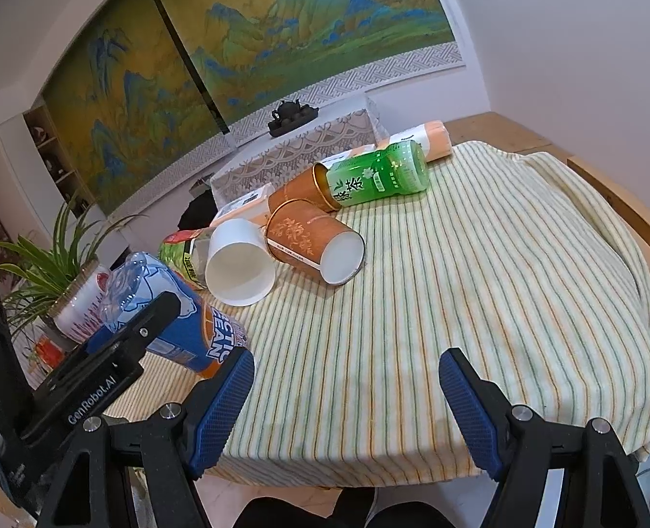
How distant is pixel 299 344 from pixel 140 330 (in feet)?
0.438

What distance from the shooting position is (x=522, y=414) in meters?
0.063

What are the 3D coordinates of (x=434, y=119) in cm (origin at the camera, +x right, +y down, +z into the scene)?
(63.2, -86.7, 153.9)

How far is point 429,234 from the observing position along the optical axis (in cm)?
27.9

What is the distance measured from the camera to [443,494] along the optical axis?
1.912 ft

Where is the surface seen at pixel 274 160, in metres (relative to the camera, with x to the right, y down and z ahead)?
(-0.198, -0.400, 1.103)

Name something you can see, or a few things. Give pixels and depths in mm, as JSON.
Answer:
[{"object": "green tea bottle", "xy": [378, 175], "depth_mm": 341}, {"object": "white paper cup", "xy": [240, 264], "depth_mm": 301}, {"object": "orange paper cup", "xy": [315, 245], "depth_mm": 255}, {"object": "striped tablecloth", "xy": [489, 274], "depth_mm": 205}]

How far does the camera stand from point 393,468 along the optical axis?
0.160 m

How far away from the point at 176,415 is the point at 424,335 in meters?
0.169

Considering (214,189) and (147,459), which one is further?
(214,189)

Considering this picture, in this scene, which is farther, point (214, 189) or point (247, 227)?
point (214, 189)

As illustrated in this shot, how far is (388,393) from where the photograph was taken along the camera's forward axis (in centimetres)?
17.5

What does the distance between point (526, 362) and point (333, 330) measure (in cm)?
15.0

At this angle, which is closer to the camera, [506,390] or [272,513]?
[506,390]

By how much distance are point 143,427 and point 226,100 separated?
6.337 feet

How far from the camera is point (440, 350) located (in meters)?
0.180

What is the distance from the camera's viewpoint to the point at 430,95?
1452 mm

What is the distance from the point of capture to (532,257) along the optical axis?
0.637 feet
